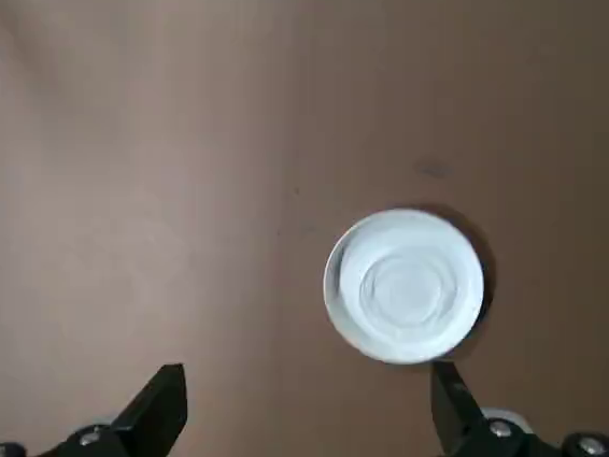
Not the length, the width: how wide is the round white plate near (404, 277)?
18.6 centimetres
